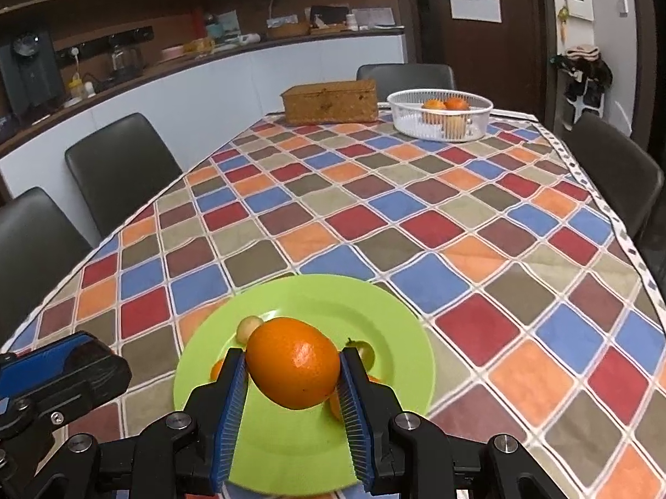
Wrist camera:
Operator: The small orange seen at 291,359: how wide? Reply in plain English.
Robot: Looks like 3.4cm.
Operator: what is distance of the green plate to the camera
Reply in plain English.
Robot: I'd estimate 21.9cm.
